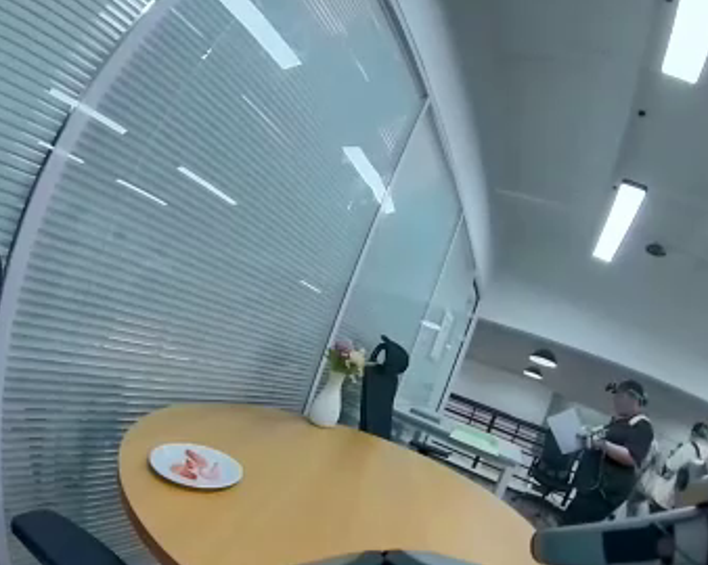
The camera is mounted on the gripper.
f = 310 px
- Is pixel (193, 199) at less than 100 cm from the camera?
A. Yes B. No
- A
- distance from pixel (124, 337) to pixel (357, 455)?
A. 197.9 cm B. 138.0 cm C. 96.2 cm D. 67.0 cm
- D
- How far away does pixel (95, 333) sit from the point where this was shot?
A. 109.0 cm B. 60.3 cm C. 33.4 cm
- B
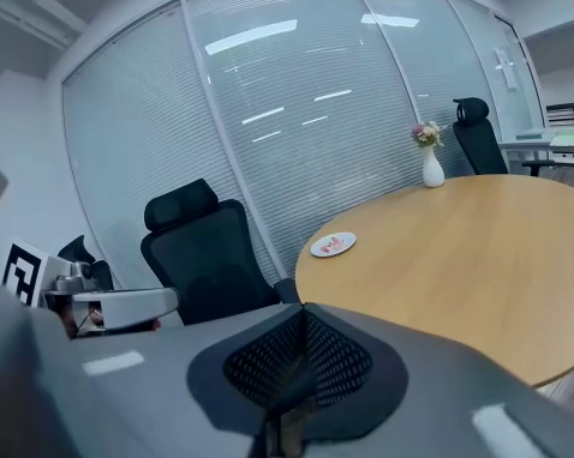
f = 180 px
- Is pixel (472, 220) at less than 20 cm from the camera?
A. No B. Yes
- A
- distance from pixel (244, 61) to pixel (419, 155)?
A. 377.9 cm B. 205.2 cm C. 111.4 cm D. 695.8 cm
- C
- How far away does pixel (190, 100) sit from the point where this was shot?
A. 9.8 cm B. 38.1 cm C. 19.3 cm D. 74.9 cm
- D
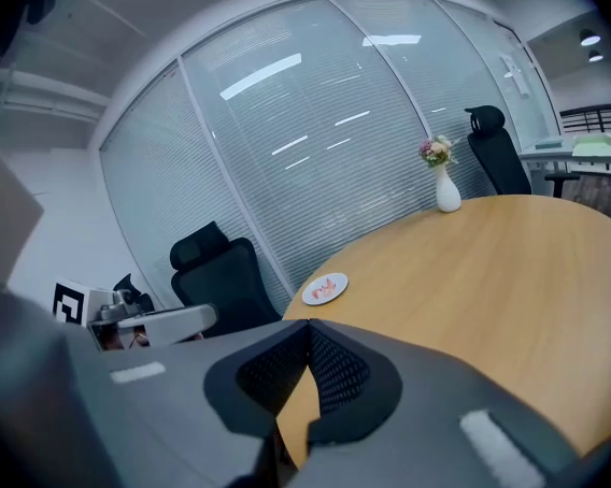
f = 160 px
- Is pixel (275, 161) at less than 32 cm from the camera?
A. No B. Yes
- A
- distance from pixel (259, 212) to pixel (160, 295)?
A. 221.7 cm B. 111.9 cm
- B
- How far away does pixel (309, 151) sit from the point where this was shot?
A. 42.4 cm B. 72.9 cm C. 24.6 cm
- B
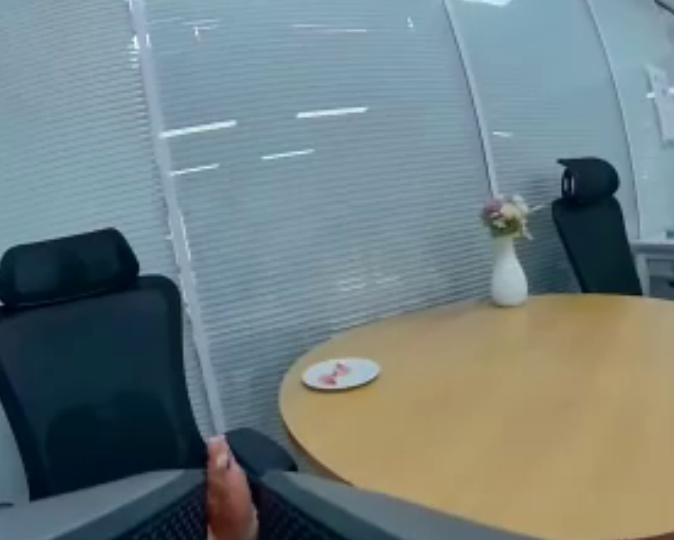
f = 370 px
- Is pixel (413, 67) at less than 180 cm from the camera?
A. Yes B. No
- A
- distance from pixel (221, 392) to pixel (74, 15)?
A. 36.9 cm B. 20.1 cm C. 124.3 cm D. 67.7 cm
- C
- How far away does pixel (74, 15) sit from the point where this was shot?
A. 80.2 cm B. 42.3 cm C. 22.3 cm
- A
